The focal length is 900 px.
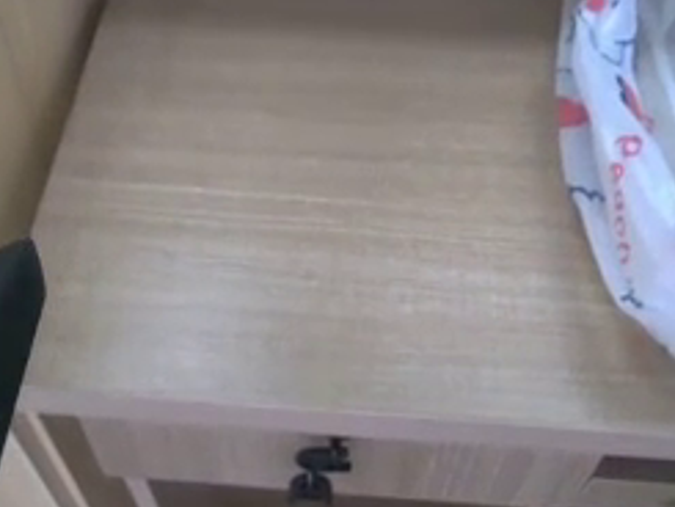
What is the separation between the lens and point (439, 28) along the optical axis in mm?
600

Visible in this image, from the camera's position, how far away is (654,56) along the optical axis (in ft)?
1.917

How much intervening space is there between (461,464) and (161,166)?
24.0 cm

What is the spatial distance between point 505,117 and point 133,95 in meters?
0.226

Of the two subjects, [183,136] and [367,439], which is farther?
[183,136]

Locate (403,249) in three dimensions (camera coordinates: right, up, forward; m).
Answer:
(0.034, 0.001, 0.491)

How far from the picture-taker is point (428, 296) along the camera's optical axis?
1.556 ft

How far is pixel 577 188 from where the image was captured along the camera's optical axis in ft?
1.607

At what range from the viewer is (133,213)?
0.496m

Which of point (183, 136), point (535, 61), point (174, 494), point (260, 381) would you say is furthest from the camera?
point (174, 494)

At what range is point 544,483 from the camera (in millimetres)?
530

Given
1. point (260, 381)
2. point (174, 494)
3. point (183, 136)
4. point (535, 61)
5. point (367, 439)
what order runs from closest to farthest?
point (260, 381), point (367, 439), point (183, 136), point (535, 61), point (174, 494)

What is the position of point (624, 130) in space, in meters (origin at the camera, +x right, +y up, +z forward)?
(0.138, 0.059, 0.449)

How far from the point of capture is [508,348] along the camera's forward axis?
45.7 centimetres

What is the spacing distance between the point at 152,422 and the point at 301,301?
0.351ft

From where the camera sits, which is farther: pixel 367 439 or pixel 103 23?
pixel 103 23

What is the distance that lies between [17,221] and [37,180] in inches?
1.32

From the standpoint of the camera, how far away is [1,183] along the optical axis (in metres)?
0.498

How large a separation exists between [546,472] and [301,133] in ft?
0.791

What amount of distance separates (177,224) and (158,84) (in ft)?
0.365

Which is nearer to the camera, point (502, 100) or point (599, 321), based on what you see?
point (599, 321)

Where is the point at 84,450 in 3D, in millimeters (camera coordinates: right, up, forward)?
(-192, -150, 668)

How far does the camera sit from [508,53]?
1.937 feet
